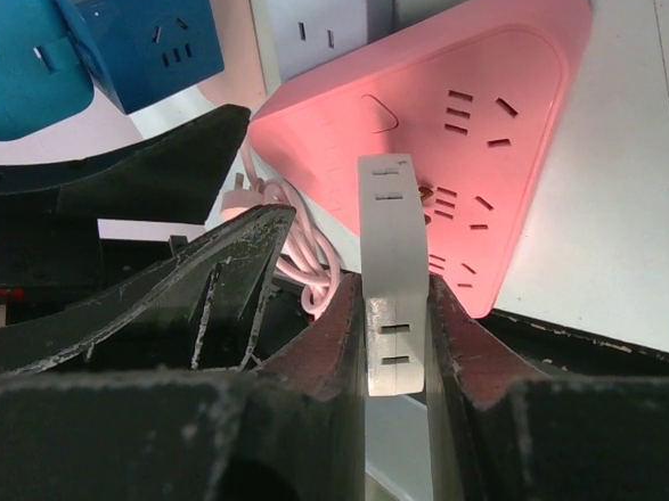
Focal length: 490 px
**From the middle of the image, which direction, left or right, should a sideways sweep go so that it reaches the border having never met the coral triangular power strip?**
left

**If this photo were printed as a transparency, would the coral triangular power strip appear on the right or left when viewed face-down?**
left

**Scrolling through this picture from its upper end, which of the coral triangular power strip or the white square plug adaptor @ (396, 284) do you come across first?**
the coral triangular power strip

